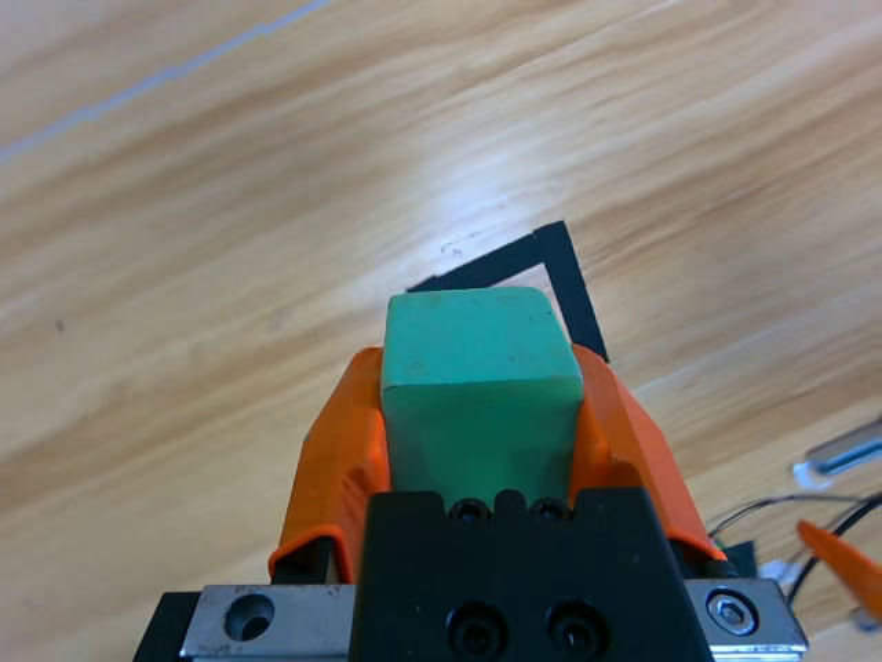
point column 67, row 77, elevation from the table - 0.0 centimeters
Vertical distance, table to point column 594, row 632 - 27.0 centimeters
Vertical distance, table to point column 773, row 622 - 26.6 centimeters
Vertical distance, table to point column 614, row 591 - 26.7 centimeters
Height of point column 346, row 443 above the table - 22.3 centimeters
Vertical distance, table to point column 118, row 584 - 0.0 centimeters
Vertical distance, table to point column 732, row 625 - 26.6 centimeters
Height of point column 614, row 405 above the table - 22.1 centimeters
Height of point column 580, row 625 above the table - 26.9 centimeters
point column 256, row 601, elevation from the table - 25.3 centimeters
